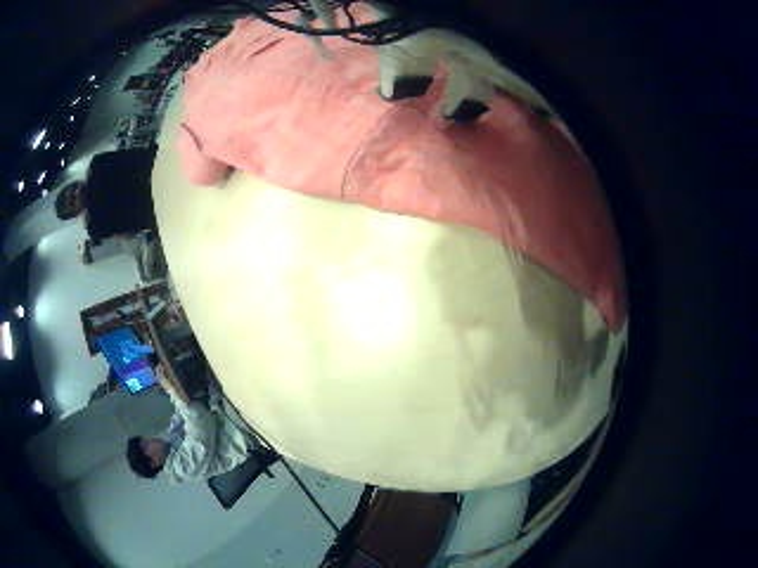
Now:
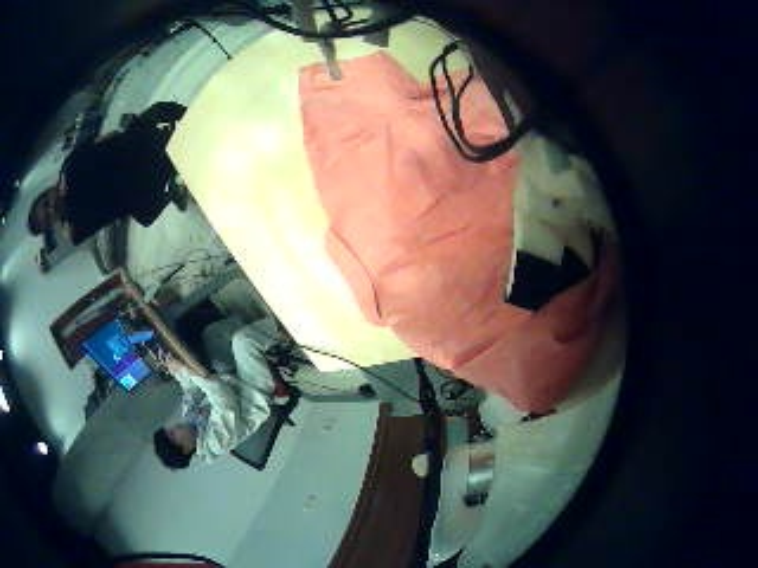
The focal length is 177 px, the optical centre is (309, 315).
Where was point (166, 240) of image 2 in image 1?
hidden
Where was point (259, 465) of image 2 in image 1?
[226, 503]
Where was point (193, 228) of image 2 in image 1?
hidden
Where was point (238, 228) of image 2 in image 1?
[173, 263]
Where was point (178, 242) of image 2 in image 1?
hidden
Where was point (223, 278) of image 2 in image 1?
hidden
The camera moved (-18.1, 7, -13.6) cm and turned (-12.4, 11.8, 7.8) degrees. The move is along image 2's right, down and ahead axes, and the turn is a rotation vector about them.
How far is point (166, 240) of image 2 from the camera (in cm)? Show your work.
In image 1: hidden, so can't triangulate
Depth by eye: about 156.0 cm
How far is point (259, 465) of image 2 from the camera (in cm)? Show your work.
In image 1: (226, 503)
Lens distortion: too large to triangulate
Depth by eye: about 94.1 cm
